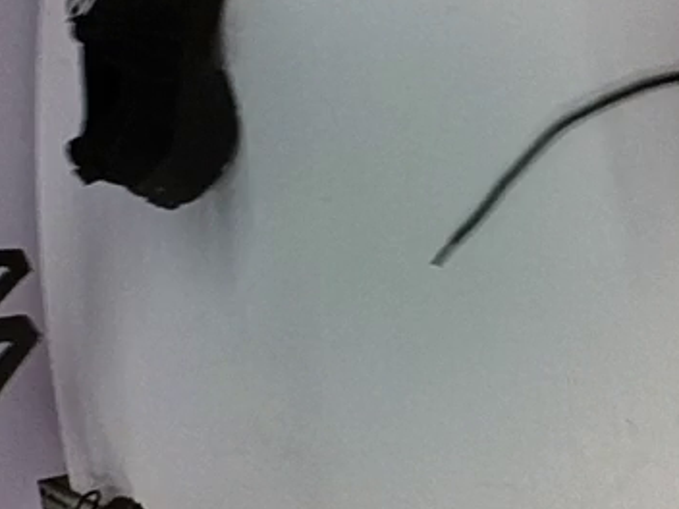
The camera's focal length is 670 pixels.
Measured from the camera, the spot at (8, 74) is 30 inches away.
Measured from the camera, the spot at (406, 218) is 15 inches away.
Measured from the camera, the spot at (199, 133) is 18 inches away.
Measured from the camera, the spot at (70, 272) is 28 inches away.
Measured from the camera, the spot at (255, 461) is 19 inches away.
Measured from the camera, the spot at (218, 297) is 20 inches away.
